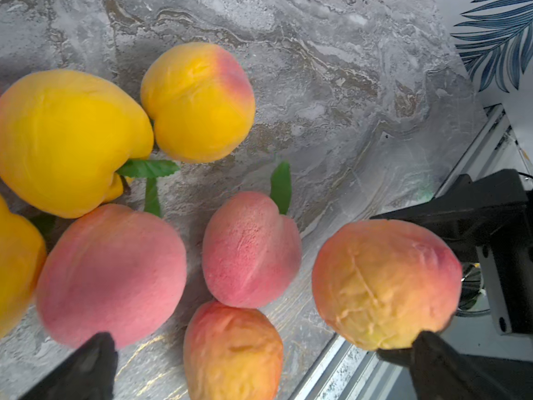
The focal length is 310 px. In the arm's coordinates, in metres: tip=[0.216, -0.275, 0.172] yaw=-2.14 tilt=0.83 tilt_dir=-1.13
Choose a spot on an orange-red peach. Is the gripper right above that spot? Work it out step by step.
Orange-red peach: at (232, 340)
Going straight down, the gripper lands at: (182, 303)
Gap right in the picture ≈ 0.037 m
Gap up in the picture ≈ -0.027 m
Picture right, in the arm's axes = (cos(yaw), sin(yaw)) = (cos(-2.14), sin(-2.14)) = (-0.539, -0.842)
Picture up, in the arm's axes = (-sin(yaw), cos(yaw)) = (0.842, -0.539)
Move = gap right * picture right + gap up * picture up = 0.037 * (-0.539, -0.842) + (-0.027) * (0.842, -0.539) = (-0.043, -0.017) m
New position = tip + move = (0.216, -0.275) + (-0.043, -0.017) = (0.173, -0.292) m
Length of the move = sqrt((-0.043)^2 + (-0.017)^2) = 0.046 m
Lined up (within 0.02 m)? 0.046 >= 0.02, so no
